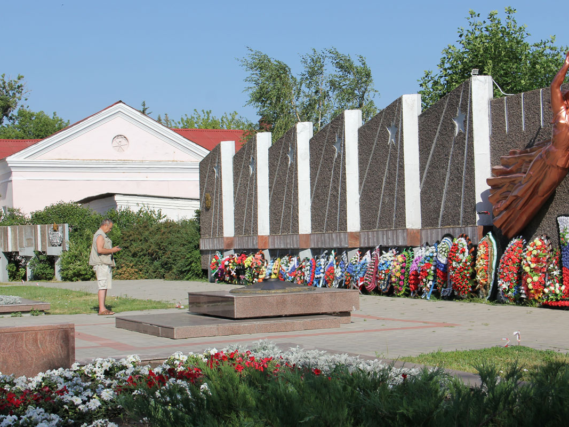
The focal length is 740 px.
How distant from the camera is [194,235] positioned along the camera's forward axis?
26.7 metres

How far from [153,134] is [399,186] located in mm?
25752

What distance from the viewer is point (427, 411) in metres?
3.17

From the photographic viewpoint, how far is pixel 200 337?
28.7 ft

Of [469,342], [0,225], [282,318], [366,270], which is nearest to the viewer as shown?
[469,342]

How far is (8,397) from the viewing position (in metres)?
4.96

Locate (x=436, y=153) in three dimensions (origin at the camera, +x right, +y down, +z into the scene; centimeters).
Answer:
(302, -119, 1459)

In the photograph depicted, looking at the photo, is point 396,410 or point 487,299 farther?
point 487,299

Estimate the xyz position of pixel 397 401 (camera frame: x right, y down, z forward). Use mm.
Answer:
(503, 838, 3285)

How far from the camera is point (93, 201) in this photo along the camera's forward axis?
109ft

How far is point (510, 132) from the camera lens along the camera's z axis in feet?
42.1

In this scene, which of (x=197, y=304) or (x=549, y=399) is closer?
(x=549, y=399)

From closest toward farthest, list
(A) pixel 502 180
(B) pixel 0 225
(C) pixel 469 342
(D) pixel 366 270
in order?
(C) pixel 469 342 < (A) pixel 502 180 < (D) pixel 366 270 < (B) pixel 0 225

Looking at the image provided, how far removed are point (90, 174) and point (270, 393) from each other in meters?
36.4

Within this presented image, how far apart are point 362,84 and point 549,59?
1278 centimetres

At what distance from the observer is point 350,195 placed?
1748cm

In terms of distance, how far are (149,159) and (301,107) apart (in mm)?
8462

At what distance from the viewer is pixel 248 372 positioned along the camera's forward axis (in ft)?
13.5

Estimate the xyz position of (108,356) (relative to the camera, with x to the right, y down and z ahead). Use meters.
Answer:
(-1.69, 1.37, 7.17)

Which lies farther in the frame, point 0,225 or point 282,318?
point 0,225

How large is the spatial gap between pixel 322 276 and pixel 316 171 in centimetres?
289

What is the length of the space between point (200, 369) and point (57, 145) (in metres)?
35.1

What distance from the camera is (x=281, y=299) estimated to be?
369 inches
